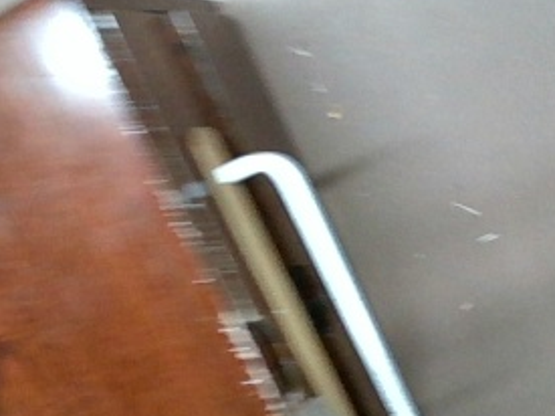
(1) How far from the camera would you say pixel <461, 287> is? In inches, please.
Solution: 19.7 in
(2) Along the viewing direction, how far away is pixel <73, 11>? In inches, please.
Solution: 11.6 in
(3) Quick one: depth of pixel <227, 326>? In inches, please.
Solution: 12.1 in
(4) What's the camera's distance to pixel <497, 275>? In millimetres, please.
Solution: 493 mm
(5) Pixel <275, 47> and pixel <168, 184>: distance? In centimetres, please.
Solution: 21.3 cm
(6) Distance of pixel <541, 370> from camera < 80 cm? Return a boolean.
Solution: true
